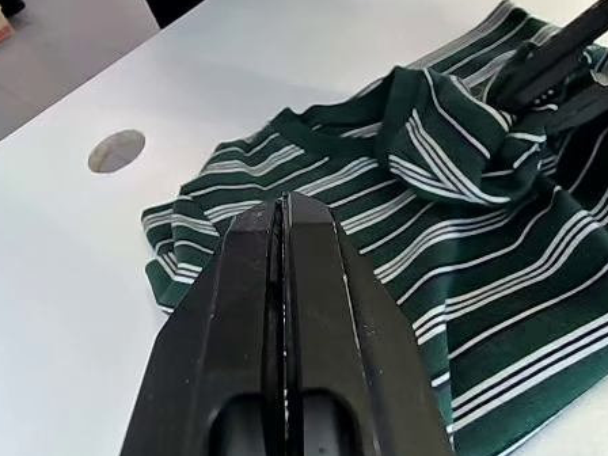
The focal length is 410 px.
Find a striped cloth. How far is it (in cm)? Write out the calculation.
Position in the image: (521, 244)
Opposite edges: (345, 102), (581, 393)
Size in pixels = sqrt((581 - 345)^2 + (393 - 102)^2) = 375 px
True size: about 18.7 cm
Distance = focal length * true size / size in pixels = 410 * 18.7 / 375 = 20.4 cm
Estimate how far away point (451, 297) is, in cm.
18.7
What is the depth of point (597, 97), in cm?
17.1
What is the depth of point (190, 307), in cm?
6.4
